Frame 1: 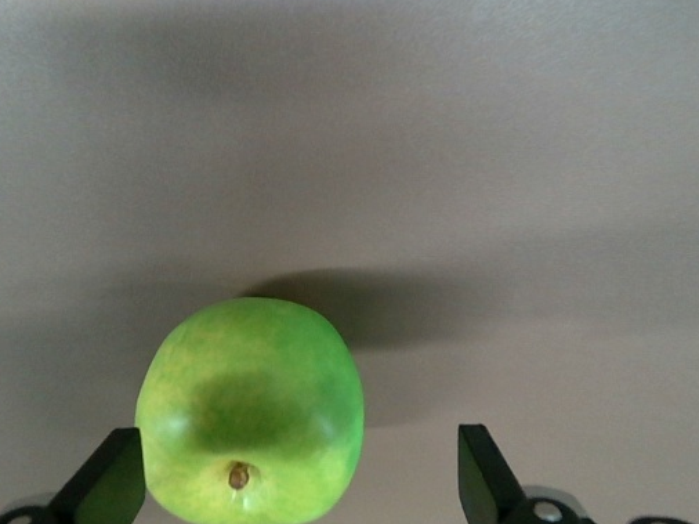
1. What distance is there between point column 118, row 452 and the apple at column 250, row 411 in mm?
43 mm
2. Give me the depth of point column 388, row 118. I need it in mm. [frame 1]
184 mm
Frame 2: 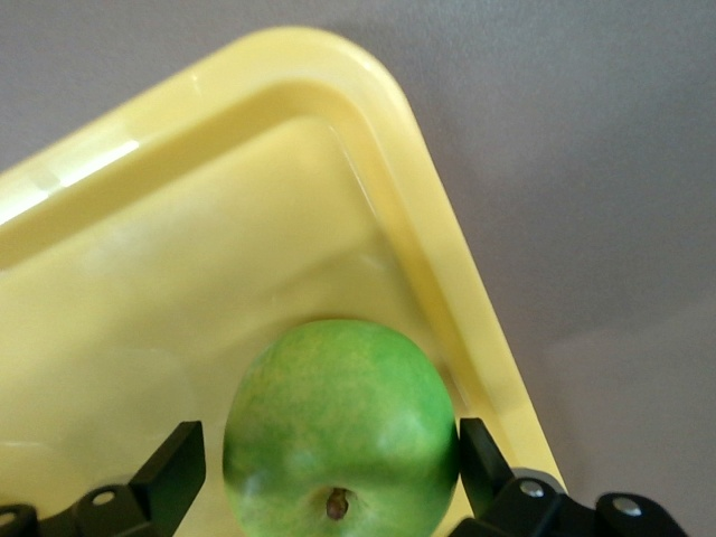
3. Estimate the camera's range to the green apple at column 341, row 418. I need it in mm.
129 mm
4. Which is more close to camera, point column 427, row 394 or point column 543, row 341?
Point column 427, row 394
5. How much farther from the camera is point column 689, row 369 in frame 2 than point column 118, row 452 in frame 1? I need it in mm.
69 mm
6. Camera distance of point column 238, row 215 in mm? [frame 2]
166 mm
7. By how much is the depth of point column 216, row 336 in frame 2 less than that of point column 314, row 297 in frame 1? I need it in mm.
33 mm
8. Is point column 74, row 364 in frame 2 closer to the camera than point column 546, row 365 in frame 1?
Yes
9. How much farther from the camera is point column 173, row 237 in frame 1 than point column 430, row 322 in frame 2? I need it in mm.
27 mm
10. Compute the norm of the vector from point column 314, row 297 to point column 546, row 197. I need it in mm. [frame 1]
97 mm
